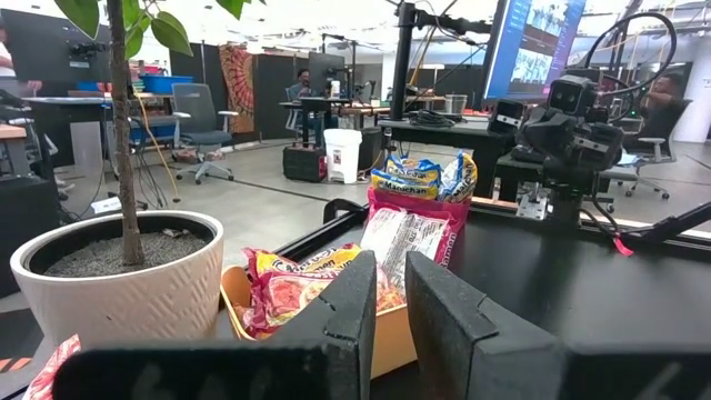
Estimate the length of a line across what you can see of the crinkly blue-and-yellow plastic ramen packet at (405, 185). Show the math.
Actual size ≈ 12.5 cm
Endpoints: (371, 178), (437, 192)
Size in the image = √((437 − 371)² + (192 − 178)²) = 67 px
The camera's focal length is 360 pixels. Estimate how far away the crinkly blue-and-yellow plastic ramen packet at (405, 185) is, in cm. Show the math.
Depth = focal length × actual size / size in the image = 360 × 12.5 / 67 = 67.2 cm
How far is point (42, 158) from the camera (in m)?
2.673
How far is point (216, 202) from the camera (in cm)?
355.7
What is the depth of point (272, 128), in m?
5.859
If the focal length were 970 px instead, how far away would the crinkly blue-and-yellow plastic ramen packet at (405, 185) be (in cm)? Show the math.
Depth = focal length × actual size / size in the image = 970 × 12.5 / 67 = 181.0 cm
